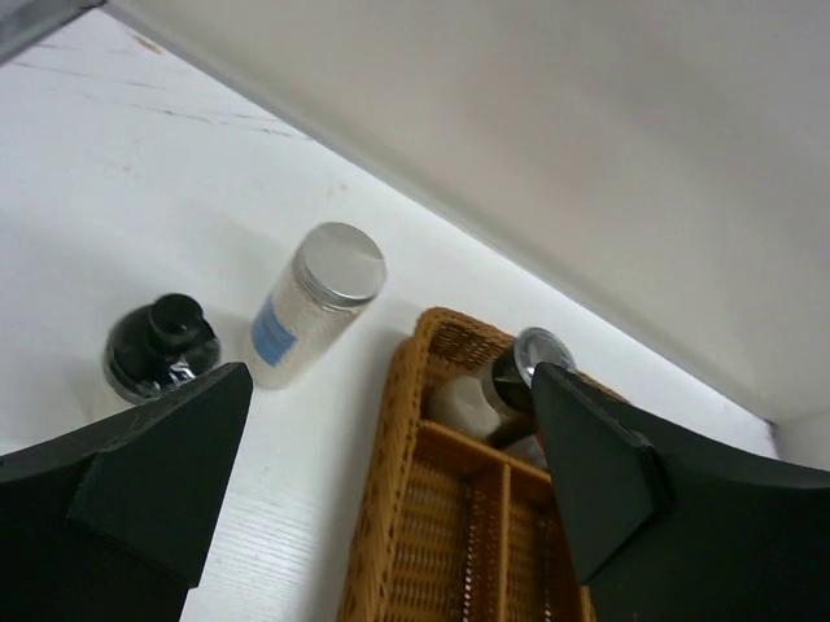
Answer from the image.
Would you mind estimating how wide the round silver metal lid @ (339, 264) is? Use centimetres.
6 centimetres.
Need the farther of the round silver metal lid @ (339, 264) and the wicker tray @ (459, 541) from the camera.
The wicker tray.
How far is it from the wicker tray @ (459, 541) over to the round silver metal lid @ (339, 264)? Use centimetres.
26 centimetres.
